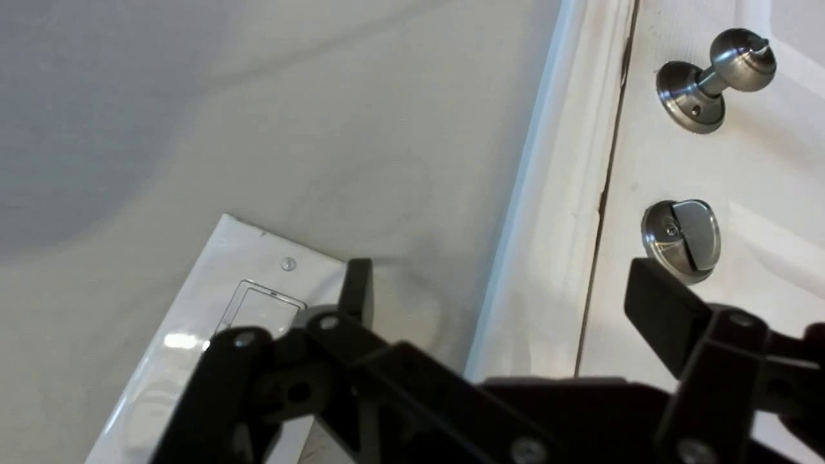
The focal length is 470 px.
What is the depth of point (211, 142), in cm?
25.1
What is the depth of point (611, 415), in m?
0.09
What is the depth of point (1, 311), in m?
0.20
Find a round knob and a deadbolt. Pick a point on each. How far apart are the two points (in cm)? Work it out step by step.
Round knob: pixel (743, 62), depth ≈ 36.1 cm
Deadbolt: pixel (680, 224), depth ≈ 34.5 cm
Gap in the image plane ≈ 13.7 cm
Depth gap = 36.1 - 34.5 = 1.6 cm
Total distance = √(gap in the image plane² + depth gap²) = √(13.7² + 1.6²) = 13.8 cm
